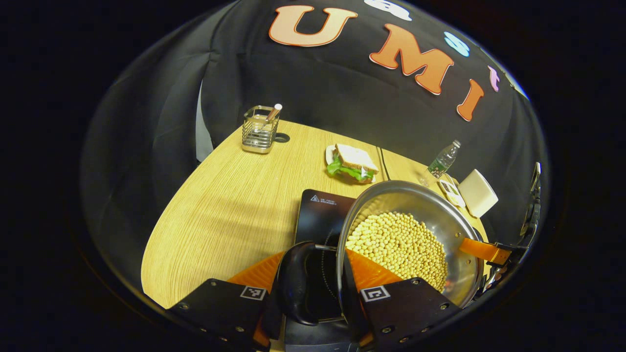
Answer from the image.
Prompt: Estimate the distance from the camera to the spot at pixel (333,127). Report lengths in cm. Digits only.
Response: 68.1

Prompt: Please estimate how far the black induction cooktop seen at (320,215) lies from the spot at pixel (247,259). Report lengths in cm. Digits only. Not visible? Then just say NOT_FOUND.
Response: 13.4

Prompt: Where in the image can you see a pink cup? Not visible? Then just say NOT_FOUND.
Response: NOT_FOUND

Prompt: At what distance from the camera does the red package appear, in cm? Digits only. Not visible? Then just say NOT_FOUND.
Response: NOT_FOUND

